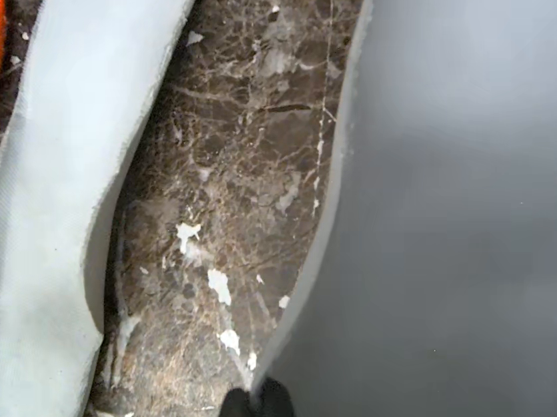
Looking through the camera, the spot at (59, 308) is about 0.182 m away.
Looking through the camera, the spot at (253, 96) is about 0.181 m away.
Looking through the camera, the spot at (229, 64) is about 0.184 m away.
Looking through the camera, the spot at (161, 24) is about 0.176 m away.
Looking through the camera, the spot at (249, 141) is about 0.181 m away.
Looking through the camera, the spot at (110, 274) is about 0.201 m away.
